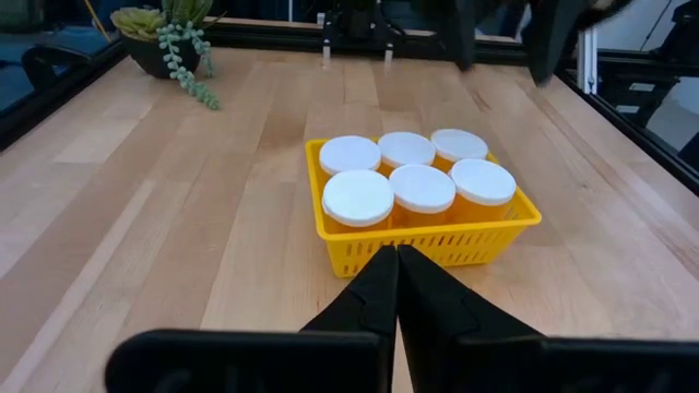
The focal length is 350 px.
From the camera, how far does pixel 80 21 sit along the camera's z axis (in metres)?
2.72

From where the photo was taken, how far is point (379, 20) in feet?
1.98

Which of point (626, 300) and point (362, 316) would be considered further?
point (626, 300)

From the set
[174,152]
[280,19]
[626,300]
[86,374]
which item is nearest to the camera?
[86,374]

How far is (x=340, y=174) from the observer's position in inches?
9.43

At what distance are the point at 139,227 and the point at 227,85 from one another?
280 millimetres

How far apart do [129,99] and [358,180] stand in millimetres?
370

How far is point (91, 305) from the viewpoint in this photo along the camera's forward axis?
222mm

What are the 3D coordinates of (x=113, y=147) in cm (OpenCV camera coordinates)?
(-24.7, -5.4, 36.2)

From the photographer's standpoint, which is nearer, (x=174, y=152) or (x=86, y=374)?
(x=86, y=374)

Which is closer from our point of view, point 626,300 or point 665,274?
point 626,300

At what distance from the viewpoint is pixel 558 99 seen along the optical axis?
0.54 metres

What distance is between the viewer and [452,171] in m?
0.25

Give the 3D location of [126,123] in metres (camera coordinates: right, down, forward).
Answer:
(-0.258, -0.086, 0.399)

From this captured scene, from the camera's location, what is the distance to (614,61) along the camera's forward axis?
2.057 ft

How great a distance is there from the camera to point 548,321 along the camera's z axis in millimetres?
241

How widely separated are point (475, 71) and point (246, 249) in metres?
0.51

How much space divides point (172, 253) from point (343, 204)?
0.464 feet

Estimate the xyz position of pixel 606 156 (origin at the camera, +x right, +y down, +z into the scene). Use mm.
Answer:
(306, -52, 422)

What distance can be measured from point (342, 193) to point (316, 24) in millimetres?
584

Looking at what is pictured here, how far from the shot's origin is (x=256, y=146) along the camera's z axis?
0.38 metres

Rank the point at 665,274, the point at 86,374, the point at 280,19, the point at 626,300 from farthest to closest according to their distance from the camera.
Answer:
1. the point at 280,19
2. the point at 665,274
3. the point at 626,300
4. the point at 86,374

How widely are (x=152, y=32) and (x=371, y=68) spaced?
12.44 inches
